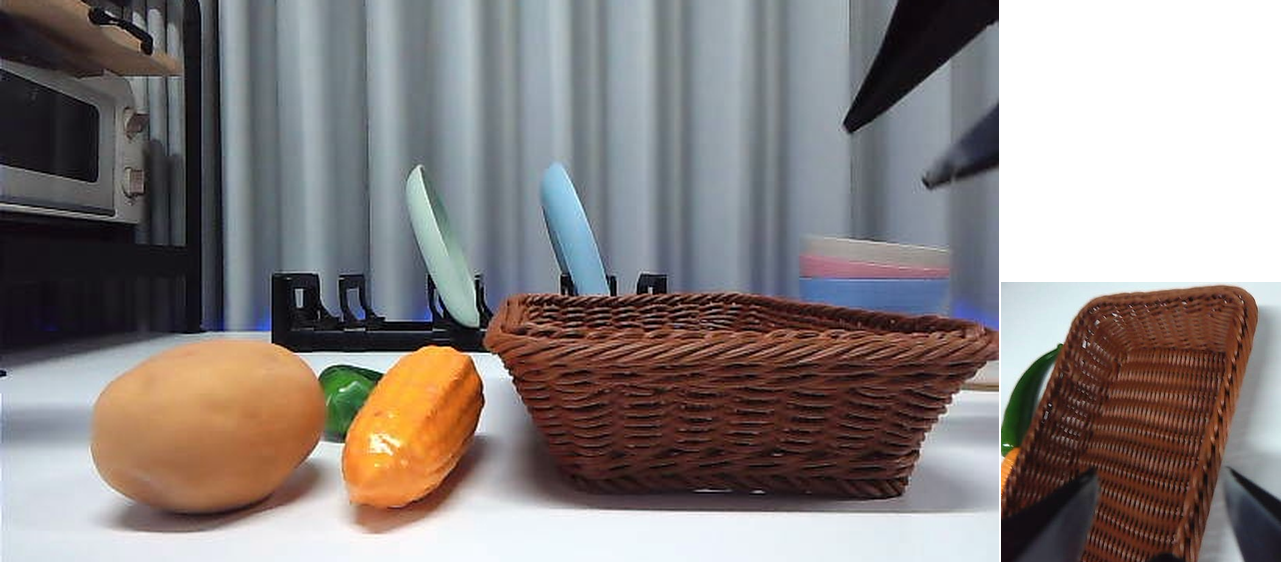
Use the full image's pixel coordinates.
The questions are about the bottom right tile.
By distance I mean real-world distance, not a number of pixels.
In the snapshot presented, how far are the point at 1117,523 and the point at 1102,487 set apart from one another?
22.3cm

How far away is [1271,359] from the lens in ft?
0.913

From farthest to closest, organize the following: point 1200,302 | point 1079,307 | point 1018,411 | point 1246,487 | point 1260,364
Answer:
point 1079,307 > point 1018,411 > point 1260,364 > point 1200,302 > point 1246,487

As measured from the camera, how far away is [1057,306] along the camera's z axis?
0.471 metres

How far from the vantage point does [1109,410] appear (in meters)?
0.339

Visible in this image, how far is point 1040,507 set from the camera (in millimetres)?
81

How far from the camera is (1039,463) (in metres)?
0.304

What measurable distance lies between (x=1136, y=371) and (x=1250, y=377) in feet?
0.399

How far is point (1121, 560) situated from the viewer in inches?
2.98

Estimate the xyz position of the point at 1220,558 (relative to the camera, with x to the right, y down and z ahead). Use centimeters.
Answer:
(1.6, 2.8, 6.3)

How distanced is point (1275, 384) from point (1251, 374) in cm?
2.4

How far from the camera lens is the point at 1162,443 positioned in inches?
11.39

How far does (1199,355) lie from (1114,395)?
0.103m

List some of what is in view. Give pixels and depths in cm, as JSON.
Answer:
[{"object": "basket", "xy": [1149, 424], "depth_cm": 30.4}]

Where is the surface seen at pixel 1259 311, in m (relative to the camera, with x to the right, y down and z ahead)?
(0.119, -0.112, 0.301)

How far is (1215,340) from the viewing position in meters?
0.289

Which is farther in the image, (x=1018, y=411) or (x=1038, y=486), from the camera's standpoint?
(x=1018, y=411)

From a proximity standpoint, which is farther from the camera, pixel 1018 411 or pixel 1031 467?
pixel 1018 411
